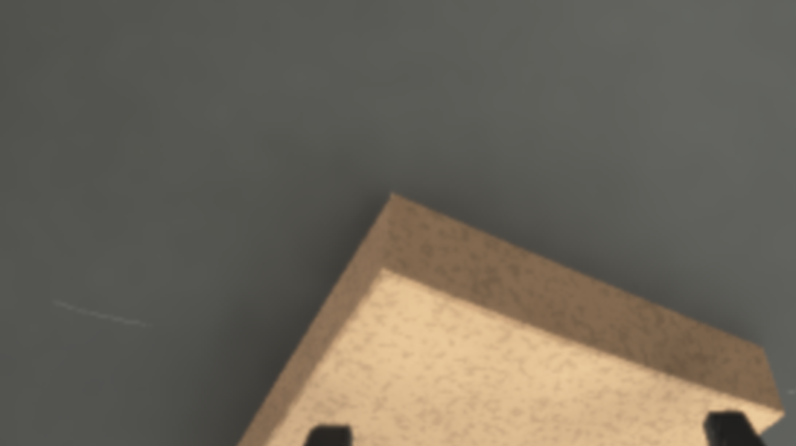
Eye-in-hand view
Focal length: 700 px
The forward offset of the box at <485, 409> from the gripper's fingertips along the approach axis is 1.3 centimetres.
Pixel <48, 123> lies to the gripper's left.
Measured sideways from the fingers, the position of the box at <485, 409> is 0.8 centimetres left.
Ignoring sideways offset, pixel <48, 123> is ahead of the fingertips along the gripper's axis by 3.9 centimetres.
